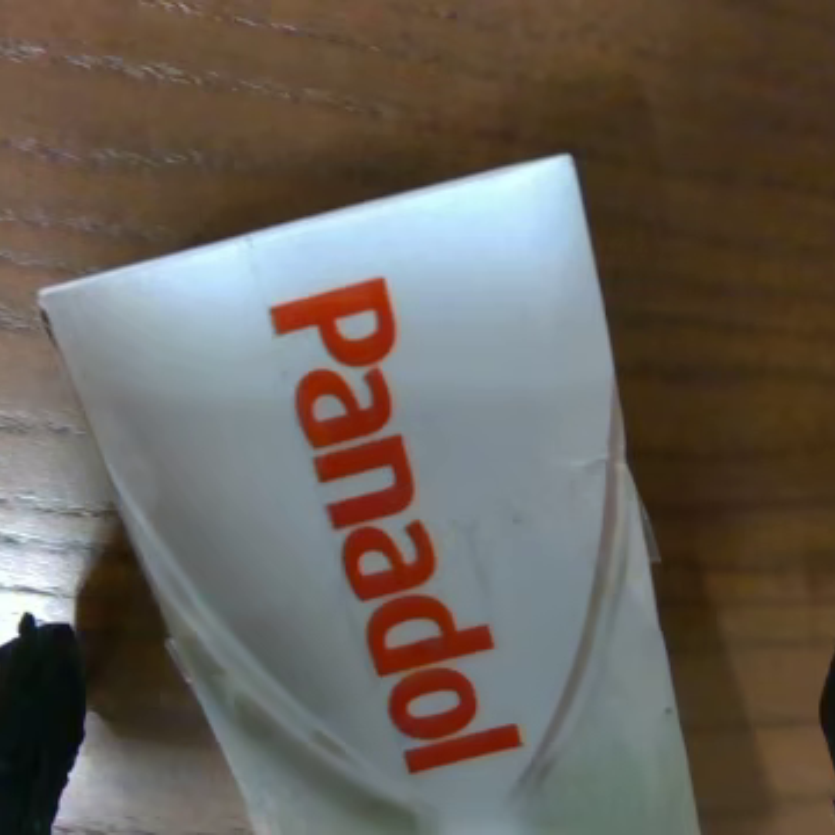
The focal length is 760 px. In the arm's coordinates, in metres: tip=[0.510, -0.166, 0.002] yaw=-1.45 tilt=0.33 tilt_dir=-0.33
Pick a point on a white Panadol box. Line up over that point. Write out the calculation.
White Panadol box: pixel (342, 369)
Where the gripper would land: (448, 690)
Offset right in the picture ≈ -0.013 m
Offset up in the picture ≈ 0.042 m
Picture right, in the arm's axes = (cos(yaw), sin(yaw)) = (cos(-1.45), sin(-1.45)) = (0.121, -0.993)
Picture up, in the arm's axes = (-sin(yaw), cos(yaw)) = (0.993, 0.121)
Move = offset right × picture right + offset up × picture up = -0.013 × (0.121, -0.993) + 0.042 × (0.993, 0.121) = (0.040, 0.018) m
Goal = tip + move = (0.510, -0.166) + (0.040, 0.018) = (0.550, -0.148) m
Distance to move = √(0.040² + 0.018²) = 0.044 m
Lined up to begin with (within 0.02 m)? 0.044 ≥ 0.02, so no
